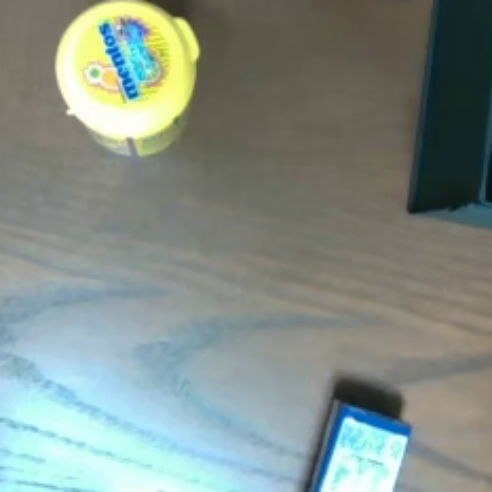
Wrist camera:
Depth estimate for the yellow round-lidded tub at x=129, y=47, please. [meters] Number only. 0.27
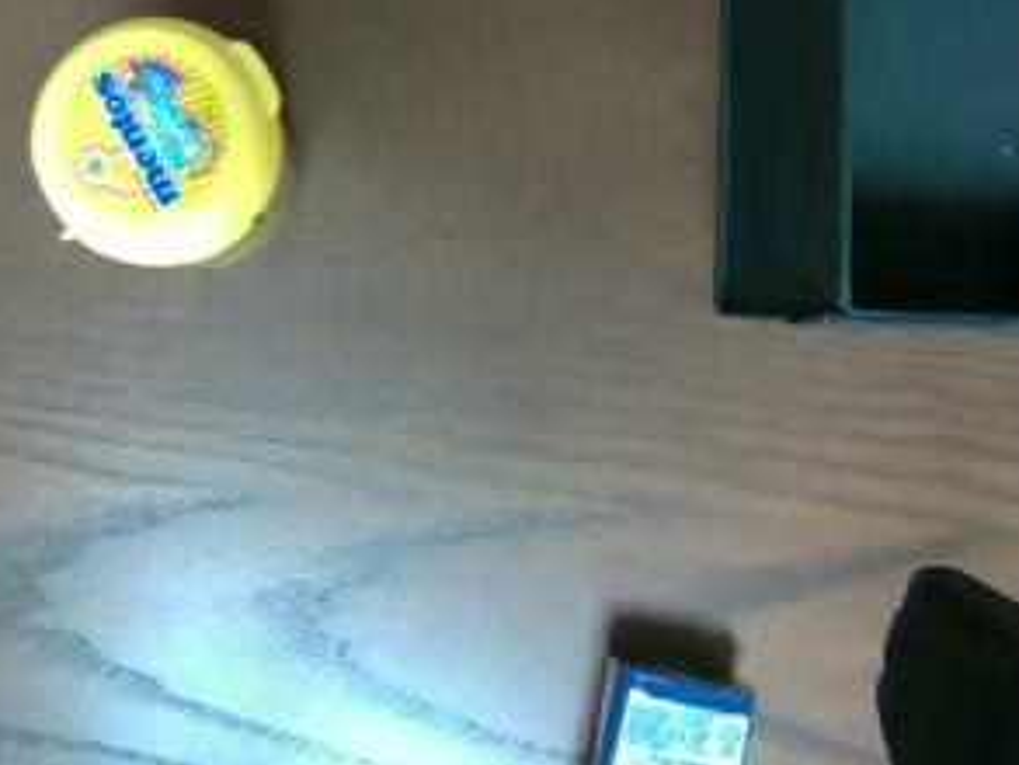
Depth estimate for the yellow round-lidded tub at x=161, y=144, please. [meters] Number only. 0.25
